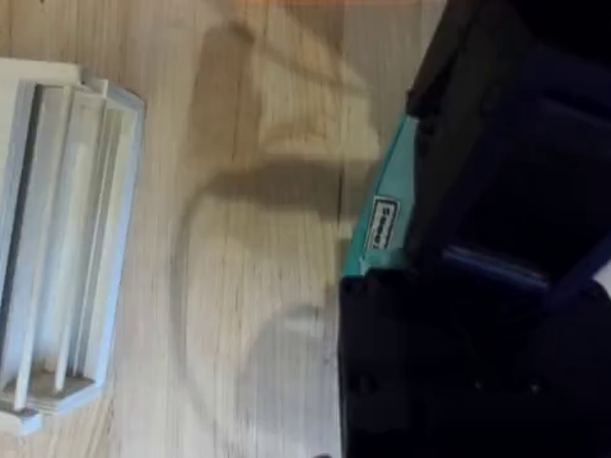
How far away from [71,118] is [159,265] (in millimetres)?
96

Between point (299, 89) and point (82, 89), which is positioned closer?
point (82, 89)

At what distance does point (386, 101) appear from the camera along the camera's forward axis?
274 mm

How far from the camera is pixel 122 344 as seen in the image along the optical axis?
0.969 ft

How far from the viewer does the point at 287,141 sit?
0.282 m

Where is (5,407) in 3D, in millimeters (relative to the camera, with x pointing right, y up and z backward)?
(-151, -90, -241)

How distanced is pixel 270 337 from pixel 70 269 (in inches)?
4.81

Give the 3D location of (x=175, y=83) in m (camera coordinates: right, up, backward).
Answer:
(-0.081, 0.091, -0.294)

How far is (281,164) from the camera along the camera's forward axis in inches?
11.12

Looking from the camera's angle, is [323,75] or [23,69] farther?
[323,75]

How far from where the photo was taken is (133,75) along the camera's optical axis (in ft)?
0.977

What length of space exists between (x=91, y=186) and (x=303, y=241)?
12.6 cm

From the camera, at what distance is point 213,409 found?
0.286 m

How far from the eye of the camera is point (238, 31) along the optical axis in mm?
288

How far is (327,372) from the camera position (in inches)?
10.87

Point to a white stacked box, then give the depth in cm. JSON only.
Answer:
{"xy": [52, 242], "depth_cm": 26.8}

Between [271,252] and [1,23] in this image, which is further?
[1,23]

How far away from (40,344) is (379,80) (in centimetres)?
24.9
